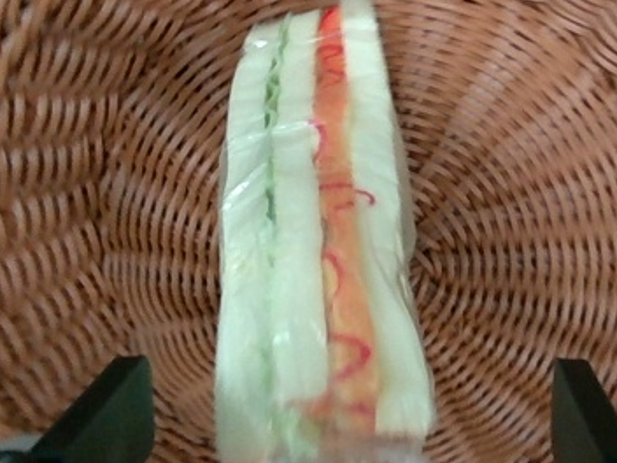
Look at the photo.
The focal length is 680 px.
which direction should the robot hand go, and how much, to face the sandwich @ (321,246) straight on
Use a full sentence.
The lateral and vertical move bringing the gripper in line with the sandwich @ (321,246) is 0.4 inches left and 1.1 inches up.
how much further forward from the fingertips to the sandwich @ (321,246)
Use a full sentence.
For the fingertips to be even with the sandwich @ (321,246), the arm must advance 0.4 inches.
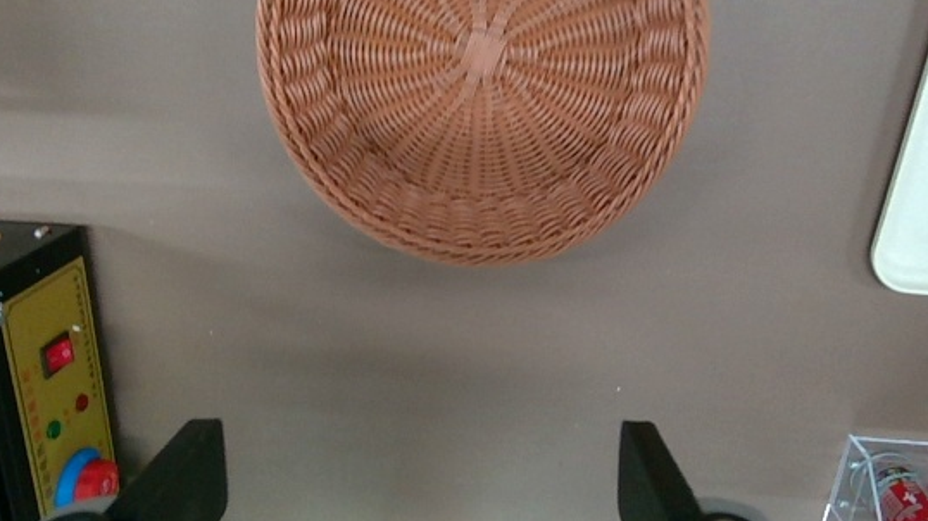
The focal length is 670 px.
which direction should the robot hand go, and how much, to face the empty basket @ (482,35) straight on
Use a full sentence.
The lateral and vertical move bringing the gripper in line with the empty basket @ (482,35) is 0.7 inches right and 5.0 inches up.
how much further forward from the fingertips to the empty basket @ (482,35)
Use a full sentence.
For the fingertips to be even with the empty basket @ (482,35), the arm must advance 13.0 inches.
